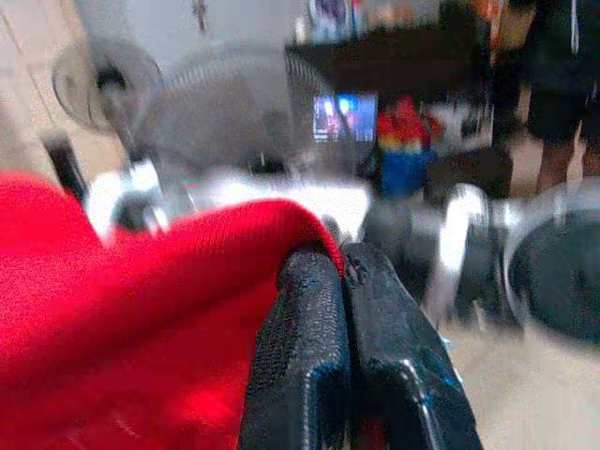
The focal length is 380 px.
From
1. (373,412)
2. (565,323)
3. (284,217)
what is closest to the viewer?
(373,412)

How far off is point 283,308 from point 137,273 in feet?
0.145

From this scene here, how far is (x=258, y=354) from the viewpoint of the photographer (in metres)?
0.063

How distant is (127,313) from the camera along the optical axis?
0.317 ft

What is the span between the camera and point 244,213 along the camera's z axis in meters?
0.086

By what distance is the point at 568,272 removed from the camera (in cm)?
17.7

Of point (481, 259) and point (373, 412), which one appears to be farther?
point (481, 259)

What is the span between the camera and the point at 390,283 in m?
0.072

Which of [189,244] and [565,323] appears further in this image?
[565,323]

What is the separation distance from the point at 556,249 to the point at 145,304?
0.181 m

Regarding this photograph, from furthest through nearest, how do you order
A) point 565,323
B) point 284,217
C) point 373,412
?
point 565,323 → point 284,217 → point 373,412

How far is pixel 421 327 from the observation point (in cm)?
6.3

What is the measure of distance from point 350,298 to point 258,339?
0.061 feet

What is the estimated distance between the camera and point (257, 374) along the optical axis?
0.198 feet

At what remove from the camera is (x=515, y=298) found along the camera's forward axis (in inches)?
7.51

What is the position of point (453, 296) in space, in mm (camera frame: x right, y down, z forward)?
(78, 35, 197)

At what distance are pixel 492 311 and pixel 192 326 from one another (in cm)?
16.2

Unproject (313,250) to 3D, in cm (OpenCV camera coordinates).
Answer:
(0.2, 0.5, 8.0)

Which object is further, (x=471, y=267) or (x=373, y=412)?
(x=471, y=267)

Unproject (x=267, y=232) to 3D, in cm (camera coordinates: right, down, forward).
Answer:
(-0.8, 0.1, 8.5)

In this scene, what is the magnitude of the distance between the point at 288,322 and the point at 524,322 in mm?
174

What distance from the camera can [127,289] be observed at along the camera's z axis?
93mm

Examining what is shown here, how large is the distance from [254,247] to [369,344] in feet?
0.119
